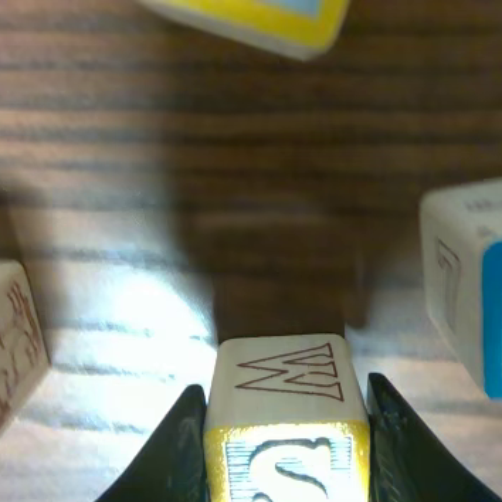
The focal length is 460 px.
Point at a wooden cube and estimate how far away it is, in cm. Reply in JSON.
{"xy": [287, 430], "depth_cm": 8.0}
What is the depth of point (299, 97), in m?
0.091
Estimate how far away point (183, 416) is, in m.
0.079
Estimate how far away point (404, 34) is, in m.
0.087
